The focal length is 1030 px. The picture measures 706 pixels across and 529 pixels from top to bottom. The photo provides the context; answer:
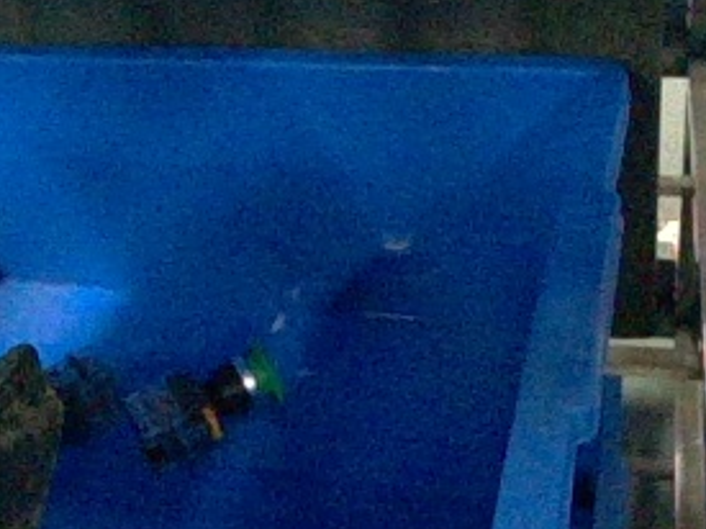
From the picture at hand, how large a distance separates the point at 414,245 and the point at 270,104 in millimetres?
110

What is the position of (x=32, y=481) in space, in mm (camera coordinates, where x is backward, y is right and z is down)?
(-96, -29, 19)

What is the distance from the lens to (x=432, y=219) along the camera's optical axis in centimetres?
55.0

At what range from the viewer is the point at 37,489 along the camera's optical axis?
100 mm

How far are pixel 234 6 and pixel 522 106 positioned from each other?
0.161 meters

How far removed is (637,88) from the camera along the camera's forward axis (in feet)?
1.608

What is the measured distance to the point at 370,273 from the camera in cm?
58.7

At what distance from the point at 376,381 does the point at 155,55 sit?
8.34 inches

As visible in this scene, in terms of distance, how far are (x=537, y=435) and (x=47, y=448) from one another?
0.225m

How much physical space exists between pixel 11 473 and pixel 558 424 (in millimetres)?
239

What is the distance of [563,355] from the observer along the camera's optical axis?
1.094 feet

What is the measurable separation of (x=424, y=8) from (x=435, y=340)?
187mm

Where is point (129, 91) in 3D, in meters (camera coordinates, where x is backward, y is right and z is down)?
(-0.560, -0.122, -0.095)

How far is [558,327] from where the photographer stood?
0.346m

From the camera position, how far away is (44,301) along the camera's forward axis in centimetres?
66.3

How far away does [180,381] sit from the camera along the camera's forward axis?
1.789 feet

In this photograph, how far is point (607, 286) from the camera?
36.1 centimetres

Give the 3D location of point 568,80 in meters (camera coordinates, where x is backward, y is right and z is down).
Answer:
(-0.474, 0.100, -0.086)
